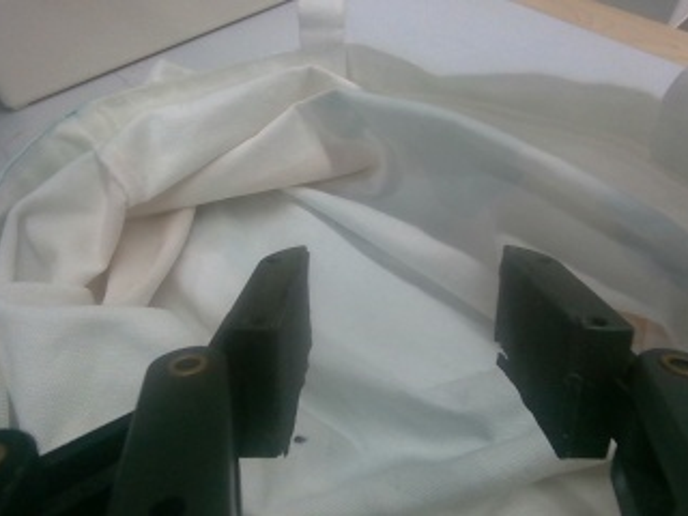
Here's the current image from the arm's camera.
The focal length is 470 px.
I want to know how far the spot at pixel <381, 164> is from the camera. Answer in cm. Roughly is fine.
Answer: around 23 centimeters
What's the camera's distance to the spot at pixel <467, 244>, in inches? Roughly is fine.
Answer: around 8 inches
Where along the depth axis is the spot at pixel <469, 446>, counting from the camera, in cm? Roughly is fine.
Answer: around 15 centimeters
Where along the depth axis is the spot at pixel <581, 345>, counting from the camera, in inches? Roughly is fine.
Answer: around 3 inches
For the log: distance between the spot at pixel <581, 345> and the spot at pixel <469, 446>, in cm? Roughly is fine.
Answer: around 10 centimeters
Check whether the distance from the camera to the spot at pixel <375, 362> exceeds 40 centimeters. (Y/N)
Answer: N
